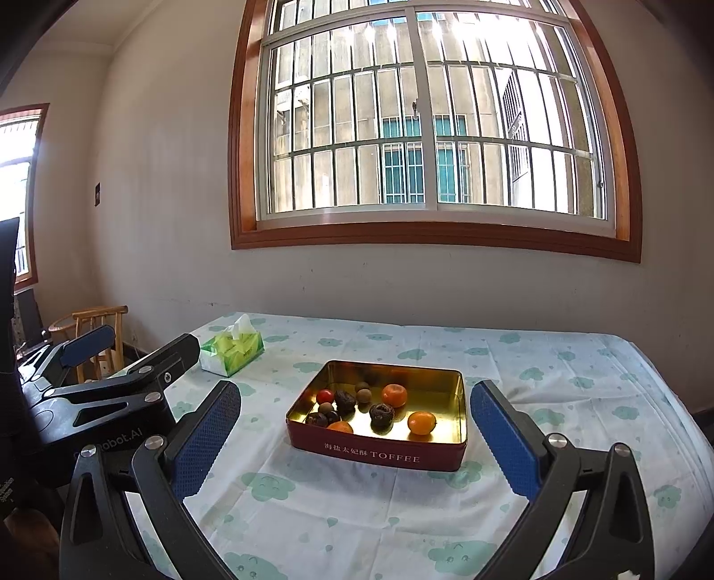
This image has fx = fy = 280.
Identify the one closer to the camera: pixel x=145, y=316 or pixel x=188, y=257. Pixel x=188, y=257
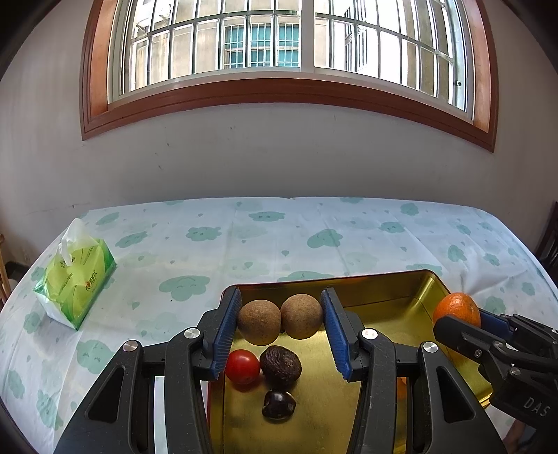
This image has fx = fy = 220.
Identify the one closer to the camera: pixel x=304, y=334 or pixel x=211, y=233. Pixel x=304, y=334
